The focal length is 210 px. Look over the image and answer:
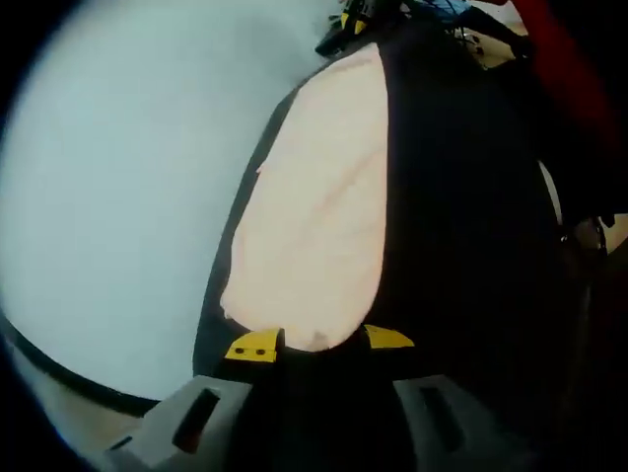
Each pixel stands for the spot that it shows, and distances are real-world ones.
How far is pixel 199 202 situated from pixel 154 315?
0.36 metres

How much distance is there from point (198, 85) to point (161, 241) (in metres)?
0.57

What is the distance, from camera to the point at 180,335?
471 mm

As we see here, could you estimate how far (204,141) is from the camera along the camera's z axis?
1.891 ft

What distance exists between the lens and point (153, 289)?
1.444 feet

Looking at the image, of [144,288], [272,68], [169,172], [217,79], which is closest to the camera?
[144,288]

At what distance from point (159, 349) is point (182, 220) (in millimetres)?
390

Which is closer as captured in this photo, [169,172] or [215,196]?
[169,172]

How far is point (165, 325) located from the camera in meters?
0.44

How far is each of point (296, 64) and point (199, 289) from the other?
1.20 meters

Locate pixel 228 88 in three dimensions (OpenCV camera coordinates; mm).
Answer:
(-342, -582, 623)

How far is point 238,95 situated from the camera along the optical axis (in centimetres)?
65.6

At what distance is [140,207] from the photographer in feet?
1.42

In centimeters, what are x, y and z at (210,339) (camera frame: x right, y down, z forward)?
(-24.3, 24.0, 40.2)

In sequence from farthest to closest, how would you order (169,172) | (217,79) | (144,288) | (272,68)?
(272,68) > (217,79) > (169,172) > (144,288)

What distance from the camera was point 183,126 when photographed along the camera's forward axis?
20.47 inches

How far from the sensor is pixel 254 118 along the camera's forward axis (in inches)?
28.03

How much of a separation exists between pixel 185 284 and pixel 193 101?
61.7 centimetres

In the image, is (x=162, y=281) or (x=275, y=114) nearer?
(x=162, y=281)

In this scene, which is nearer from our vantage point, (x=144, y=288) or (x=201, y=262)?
(x=144, y=288)

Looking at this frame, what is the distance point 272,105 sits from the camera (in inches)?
30.46

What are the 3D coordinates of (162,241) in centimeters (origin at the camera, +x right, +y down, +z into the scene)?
(-42.9, 1.4, 47.7)

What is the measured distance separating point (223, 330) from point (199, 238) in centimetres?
31.4
